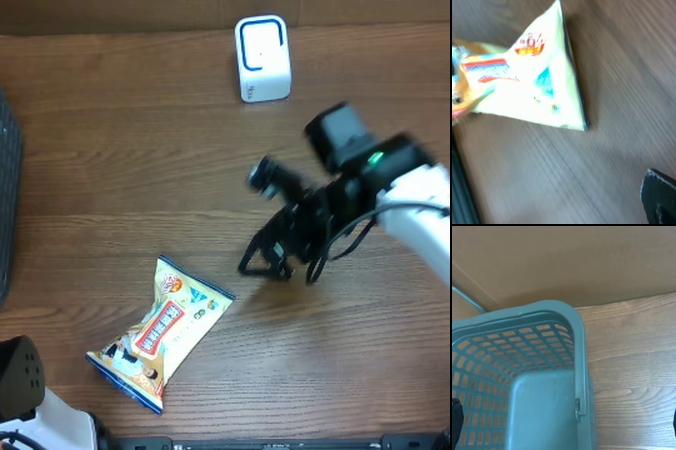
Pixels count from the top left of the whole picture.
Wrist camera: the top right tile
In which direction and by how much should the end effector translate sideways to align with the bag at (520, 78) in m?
left 0.015
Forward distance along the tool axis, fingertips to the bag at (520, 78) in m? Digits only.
0.183
